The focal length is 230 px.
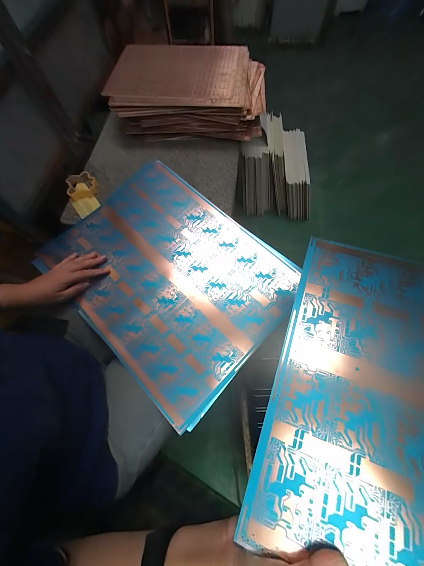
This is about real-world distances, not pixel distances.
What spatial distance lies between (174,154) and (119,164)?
0.153m

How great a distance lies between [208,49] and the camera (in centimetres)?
59.9

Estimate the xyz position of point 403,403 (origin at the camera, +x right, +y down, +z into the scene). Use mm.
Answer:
(201, 126, 239)

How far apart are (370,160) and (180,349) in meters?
1.445

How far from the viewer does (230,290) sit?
18.42 inches

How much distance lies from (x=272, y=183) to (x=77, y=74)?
730 mm

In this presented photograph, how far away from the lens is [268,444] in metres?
0.238

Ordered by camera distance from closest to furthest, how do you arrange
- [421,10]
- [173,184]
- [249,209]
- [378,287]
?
[378,287] → [173,184] → [249,209] → [421,10]

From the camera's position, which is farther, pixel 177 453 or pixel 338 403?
pixel 177 453

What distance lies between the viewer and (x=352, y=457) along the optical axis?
0.725ft

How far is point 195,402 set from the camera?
397mm

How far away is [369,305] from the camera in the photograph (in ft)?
0.986

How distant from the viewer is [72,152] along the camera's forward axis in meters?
0.563

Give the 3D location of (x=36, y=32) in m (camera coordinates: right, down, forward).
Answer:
(-0.403, -0.576, 0.524)

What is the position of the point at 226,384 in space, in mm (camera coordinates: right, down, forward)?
(25, 182, 408)

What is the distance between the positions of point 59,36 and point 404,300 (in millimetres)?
894

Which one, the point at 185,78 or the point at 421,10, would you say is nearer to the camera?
the point at 185,78

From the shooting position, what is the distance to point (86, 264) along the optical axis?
0.480m

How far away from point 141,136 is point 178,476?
1017mm

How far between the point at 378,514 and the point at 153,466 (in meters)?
0.734

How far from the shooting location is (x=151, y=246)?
51.3cm

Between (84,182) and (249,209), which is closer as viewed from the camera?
(84,182)

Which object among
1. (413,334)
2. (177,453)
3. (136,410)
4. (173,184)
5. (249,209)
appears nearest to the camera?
(413,334)
